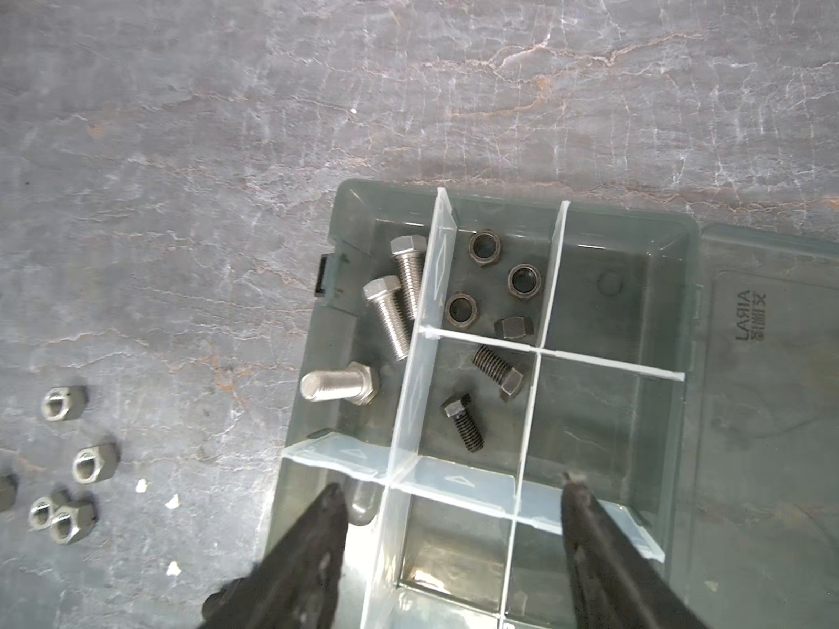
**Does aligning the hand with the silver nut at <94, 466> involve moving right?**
no

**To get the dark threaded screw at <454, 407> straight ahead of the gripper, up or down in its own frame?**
down

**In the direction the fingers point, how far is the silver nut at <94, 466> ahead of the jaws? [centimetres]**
12.4 cm

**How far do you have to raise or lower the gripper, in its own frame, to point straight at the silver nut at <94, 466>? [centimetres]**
down: 13.3 cm

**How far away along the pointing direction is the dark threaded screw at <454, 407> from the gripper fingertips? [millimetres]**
99 mm

